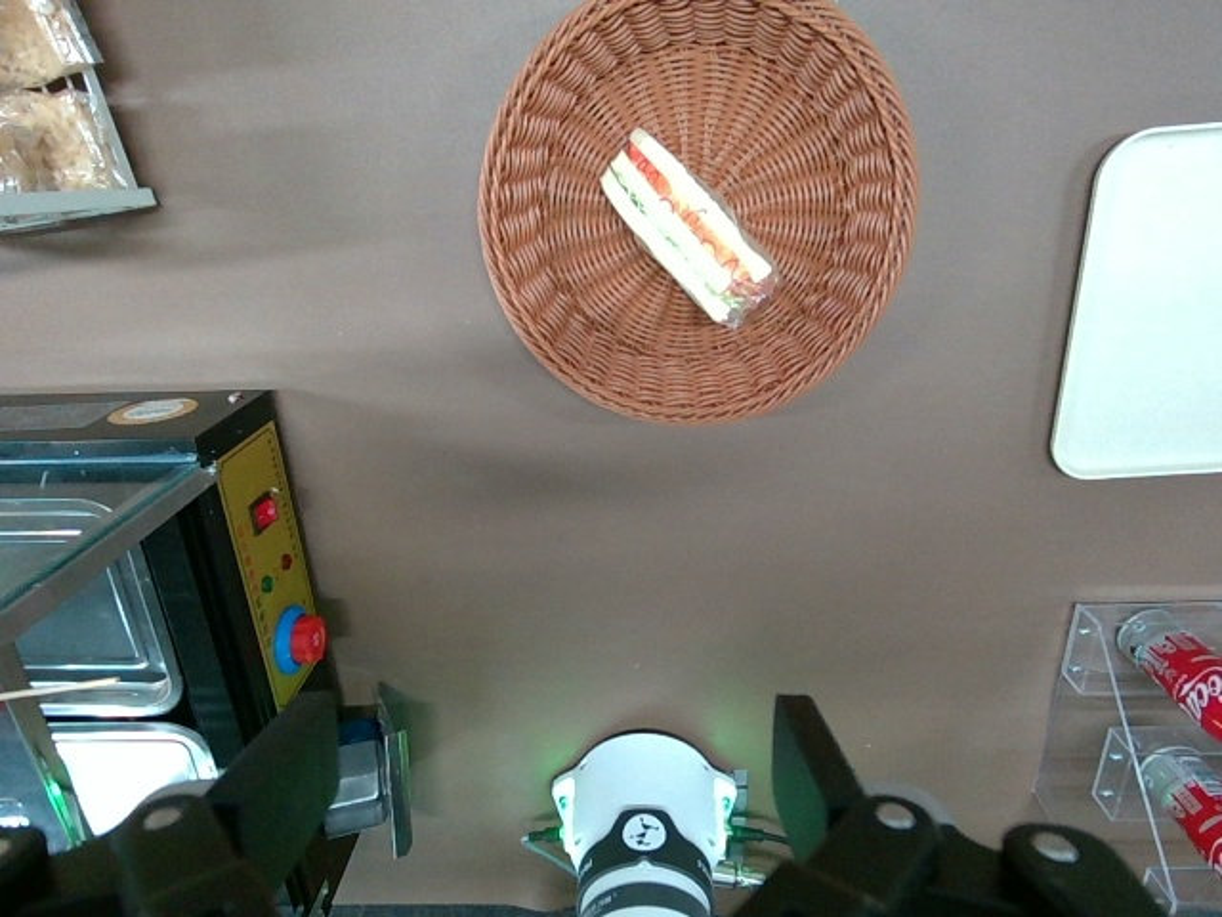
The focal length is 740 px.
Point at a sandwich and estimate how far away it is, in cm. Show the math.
Location: (684, 226)
Opposite edges: (653, 258), (715, 201)
Apparent size = sqrt((715 - 653)**2 + (258 - 201)**2) = 84 px
Real size ~ 5.1 cm
Distance = focal length * real size / apparent size = 740 * 5.1 / 84 = 44.9 cm
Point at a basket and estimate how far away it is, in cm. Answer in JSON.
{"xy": [571, 323], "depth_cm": 56.0}
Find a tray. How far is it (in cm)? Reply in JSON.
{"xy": [1146, 304], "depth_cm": 56.1}
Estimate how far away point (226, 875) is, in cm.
8.7
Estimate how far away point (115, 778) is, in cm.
62.0
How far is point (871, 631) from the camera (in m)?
0.688
